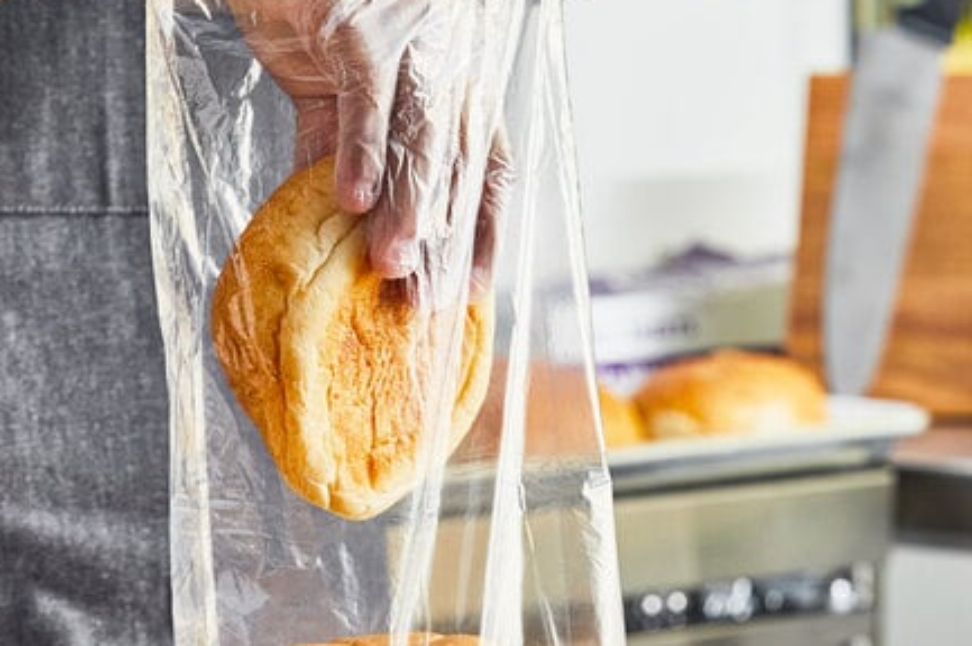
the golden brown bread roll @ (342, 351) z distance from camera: 1.16 m
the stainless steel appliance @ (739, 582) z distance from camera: 2.36 m
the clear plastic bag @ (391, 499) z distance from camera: 1.18 m
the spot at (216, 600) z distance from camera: 1.21 m
